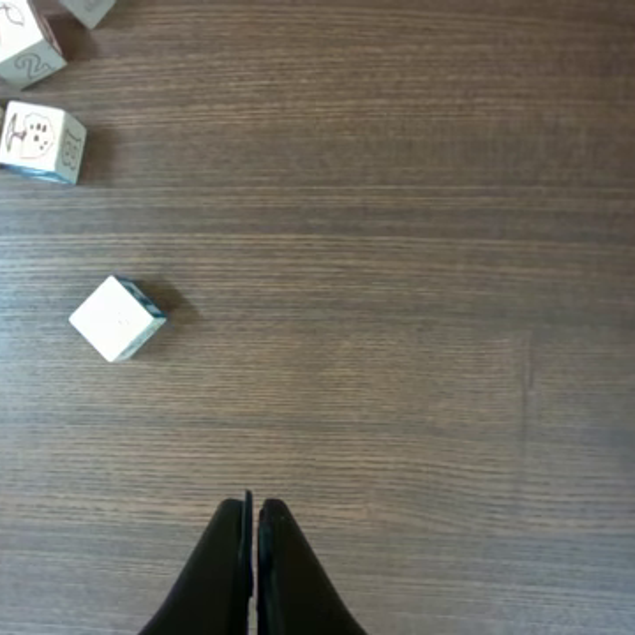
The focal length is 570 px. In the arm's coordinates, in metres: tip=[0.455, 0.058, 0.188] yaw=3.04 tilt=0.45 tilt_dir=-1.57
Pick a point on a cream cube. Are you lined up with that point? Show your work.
Cream cube: pixel (44, 133)
Spot straight below the gripper: (274, 391)
Error right in the image ≈ -0.109 m
Error up in the image ≈ 0.125 m
Image right, in the arm's axes = (cos(yaw), sin(yaw)) = (cos(3.04), sin(3.04)) = (-0.995, 0.101)
Image up, in the arm's axes = (-sin(yaw), cos(yaw)) = (-0.101, -0.995)
Move = error right * image right + error up * image up = -0.109 * (-0.995, 0.101) + 0.125 * (-0.101, -0.995) = (0.096, -0.135) m
Goal = tip + move = (0.455, 0.058) + (0.096, -0.135) = (0.551, -0.077) m
Length of the move = sqrt(0.096^2 + (-0.135)^2) = 0.166 m
Lined up (within 0.02 m)? 0.166 >= 0.02, so no
